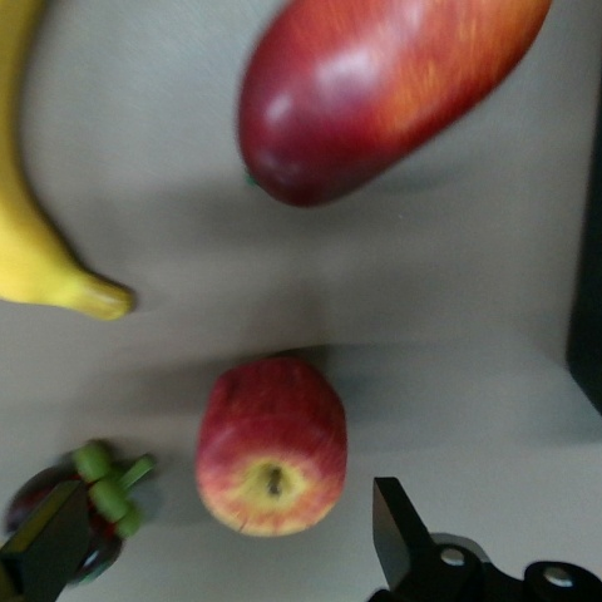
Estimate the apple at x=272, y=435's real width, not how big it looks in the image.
0.062 m.

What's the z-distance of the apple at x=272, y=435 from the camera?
0.191 m.

